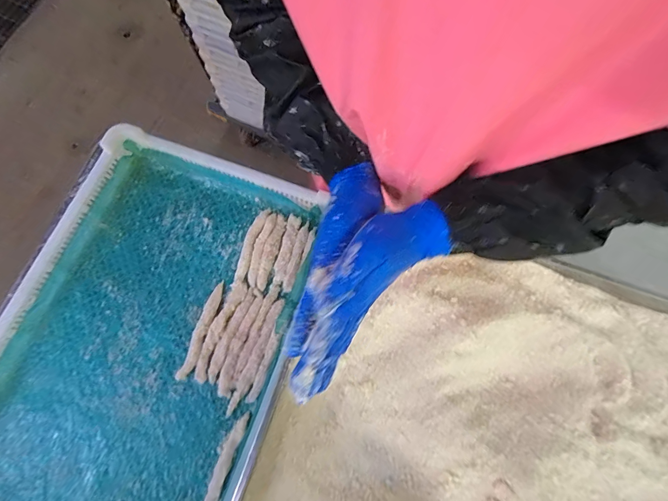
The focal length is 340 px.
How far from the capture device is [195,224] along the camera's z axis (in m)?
0.55

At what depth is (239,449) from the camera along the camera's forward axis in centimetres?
46.4

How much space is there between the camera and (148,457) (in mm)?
466

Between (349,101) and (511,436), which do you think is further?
(511,436)

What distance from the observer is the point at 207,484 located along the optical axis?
458 millimetres

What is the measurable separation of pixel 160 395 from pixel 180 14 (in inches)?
43.50

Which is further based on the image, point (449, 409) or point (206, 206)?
point (206, 206)

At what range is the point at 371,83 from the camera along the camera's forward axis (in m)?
0.23

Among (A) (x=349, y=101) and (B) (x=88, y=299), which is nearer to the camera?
(A) (x=349, y=101)

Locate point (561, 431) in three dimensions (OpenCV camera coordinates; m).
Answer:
(0.310, 0.246, 0.462)

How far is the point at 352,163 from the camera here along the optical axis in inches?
12.78

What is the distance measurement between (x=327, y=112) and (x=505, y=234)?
7.48 inches

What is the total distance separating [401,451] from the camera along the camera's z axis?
485 millimetres

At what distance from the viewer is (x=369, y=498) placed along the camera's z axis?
46.9cm

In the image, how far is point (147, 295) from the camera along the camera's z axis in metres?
0.52

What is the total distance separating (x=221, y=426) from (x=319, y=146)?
1.335 ft

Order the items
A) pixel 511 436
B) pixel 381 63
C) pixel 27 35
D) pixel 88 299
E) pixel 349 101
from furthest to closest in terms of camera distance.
pixel 27 35 → pixel 88 299 → pixel 511 436 → pixel 349 101 → pixel 381 63

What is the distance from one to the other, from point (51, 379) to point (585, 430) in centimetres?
74.8

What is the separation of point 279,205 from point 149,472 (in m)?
0.42

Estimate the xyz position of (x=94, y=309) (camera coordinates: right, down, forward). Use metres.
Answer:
(-0.361, 0.089, 0.511)

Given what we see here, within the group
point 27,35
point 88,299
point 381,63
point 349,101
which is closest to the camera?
point 381,63

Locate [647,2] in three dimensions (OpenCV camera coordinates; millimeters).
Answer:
(142, -113, 154)

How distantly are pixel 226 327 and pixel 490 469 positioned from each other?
41.0 centimetres
